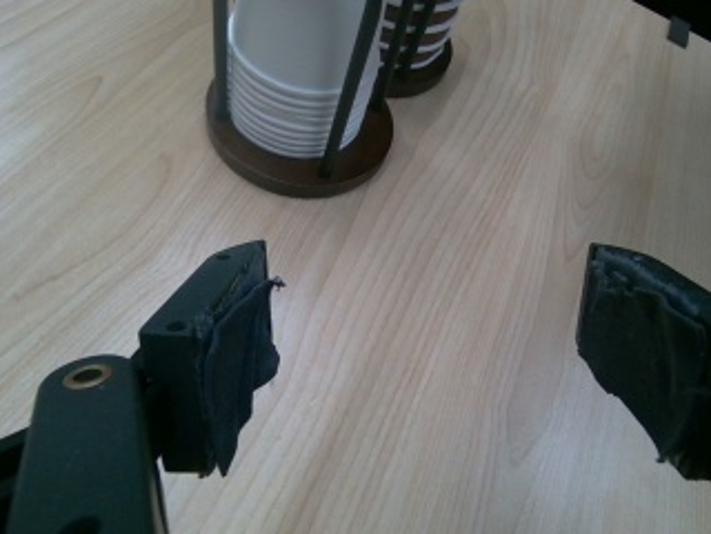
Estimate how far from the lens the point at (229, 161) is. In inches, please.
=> The point at (229, 161) sits about 10.1 in away.
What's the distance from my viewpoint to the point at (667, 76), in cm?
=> Approximately 40.9 cm.
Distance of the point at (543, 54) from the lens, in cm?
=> Estimated at 38.2 cm.
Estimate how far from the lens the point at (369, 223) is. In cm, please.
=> That's 26.3 cm.
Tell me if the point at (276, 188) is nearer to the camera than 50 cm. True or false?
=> true
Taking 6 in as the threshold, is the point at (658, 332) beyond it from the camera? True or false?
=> false
